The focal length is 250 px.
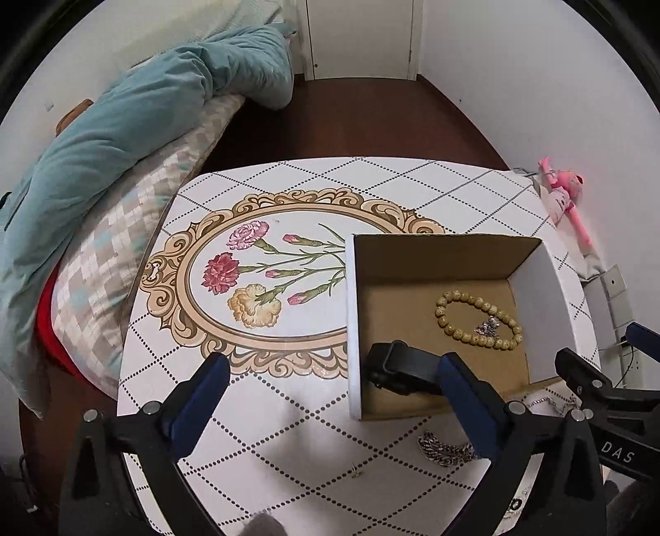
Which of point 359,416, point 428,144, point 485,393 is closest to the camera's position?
point 485,393

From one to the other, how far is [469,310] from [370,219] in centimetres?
13.8

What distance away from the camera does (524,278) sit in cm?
19.1

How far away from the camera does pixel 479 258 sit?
189 millimetres

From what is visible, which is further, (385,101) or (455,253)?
(385,101)

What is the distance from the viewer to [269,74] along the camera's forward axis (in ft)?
1.922

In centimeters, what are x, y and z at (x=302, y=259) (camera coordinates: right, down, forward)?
(-2.9, -2.0, 24.4)

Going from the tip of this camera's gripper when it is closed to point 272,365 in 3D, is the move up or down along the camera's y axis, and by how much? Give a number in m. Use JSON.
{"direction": "down", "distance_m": 0.035}

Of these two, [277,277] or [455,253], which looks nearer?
[455,253]

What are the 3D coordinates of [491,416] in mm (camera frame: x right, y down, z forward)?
(51, 44, 61)

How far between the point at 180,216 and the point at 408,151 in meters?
1.053

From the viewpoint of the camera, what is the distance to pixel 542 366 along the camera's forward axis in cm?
15.7

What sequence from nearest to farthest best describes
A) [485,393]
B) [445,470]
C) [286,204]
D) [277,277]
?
[485,393], [445,470], [277,277], [286,204]

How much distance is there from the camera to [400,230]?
25.5 cm

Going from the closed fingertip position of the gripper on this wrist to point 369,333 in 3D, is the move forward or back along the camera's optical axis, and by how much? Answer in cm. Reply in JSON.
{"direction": "forward", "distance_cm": 7.4}

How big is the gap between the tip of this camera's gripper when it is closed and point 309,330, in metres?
0.083

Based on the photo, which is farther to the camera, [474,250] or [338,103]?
[338,103]

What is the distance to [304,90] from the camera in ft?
4.794

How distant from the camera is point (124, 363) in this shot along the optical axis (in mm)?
195

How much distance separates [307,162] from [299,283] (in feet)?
0.600

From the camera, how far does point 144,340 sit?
208 mm

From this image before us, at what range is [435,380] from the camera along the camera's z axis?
0.445ft

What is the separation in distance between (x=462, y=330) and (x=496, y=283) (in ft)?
0.233

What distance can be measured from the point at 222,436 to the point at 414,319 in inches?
7.63

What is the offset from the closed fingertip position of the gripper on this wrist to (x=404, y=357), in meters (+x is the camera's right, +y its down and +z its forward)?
(0.045, 0.014, 0.019)

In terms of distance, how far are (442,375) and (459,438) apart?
0.116m

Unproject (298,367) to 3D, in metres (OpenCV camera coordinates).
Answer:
(-0.028, 0.071, 0.196)
